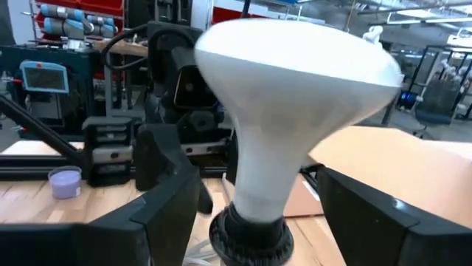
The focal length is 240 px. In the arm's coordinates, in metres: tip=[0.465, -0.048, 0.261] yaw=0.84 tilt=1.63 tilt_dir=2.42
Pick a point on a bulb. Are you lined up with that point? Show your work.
Bulb: pixel (299, 77)
Where the gripper would land if it went straight down: (261, 173)
Error right in the picture ≈ 0.006 m
Error up in the picture ≈ -0.013 m, ignoring height (the point only appears above the landing spot because of the viewpoint)
Picture right, in the arm's axes = (cos(yaw), sin(yaw)) = (cos(0.84), sin(0.84)) = (0.667, 0.745)
Picture up, in the arm's axes = (-sin(yaw), cos(yaw)) = (-0.745, 0.667)
Move = error right × picture right + error up × picture up = 0.006 × (0.667, 0.745) + (-0.013) × (-0.745, 0.667) = (0.014, -0.004) m
Target = tip + move = (0.465, -0.048) + (0.014, -0.004) = (0.479, -0.052) m
Distance to move = √(0.014² + (-0.004)²) = 0.015 m
Lined up (within 0.02 m)? 0.015 < 0.02, so yes
